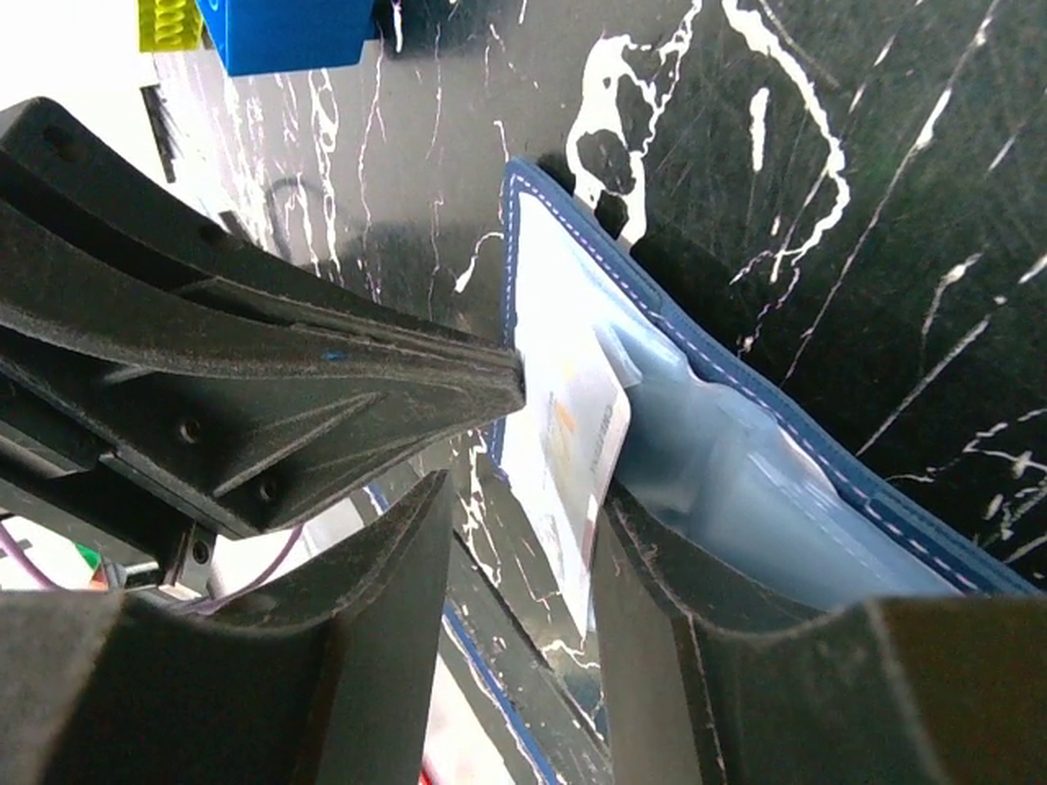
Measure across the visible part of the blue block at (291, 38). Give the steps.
Real span ~ 4.1 cm
Endpoints: (211, 38), (367, 38)
Span in pixels = 367 - 211 = 156 px
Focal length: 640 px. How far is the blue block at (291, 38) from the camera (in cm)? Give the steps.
Distance = focal length * real span / span in pixels = 640 * 4.1 / 156 = 16.8 cm
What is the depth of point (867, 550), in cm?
9.7
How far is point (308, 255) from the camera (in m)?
0.33
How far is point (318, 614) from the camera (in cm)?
6.8
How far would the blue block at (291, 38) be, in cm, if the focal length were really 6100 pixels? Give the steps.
Distance = focal length * real span / span in pixels = 6100 * 4.1 / 156 = 160.3 cm
